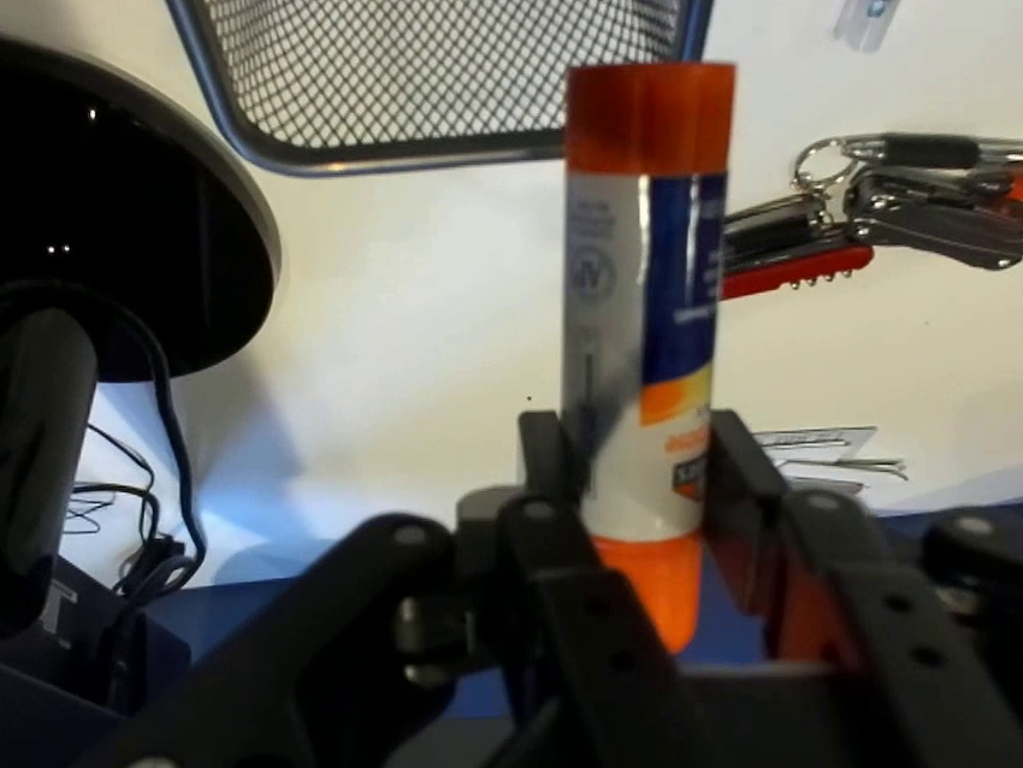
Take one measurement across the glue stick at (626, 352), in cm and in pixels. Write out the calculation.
Real span ≈ 2.4 cm
Opposite edges: (564, 348), (713, 358)
Apparent span = √((713 - 564)² + (358 - 348)²) = 149 px
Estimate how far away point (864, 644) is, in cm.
9.0
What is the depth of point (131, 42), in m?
0.29
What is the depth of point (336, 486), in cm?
59.9
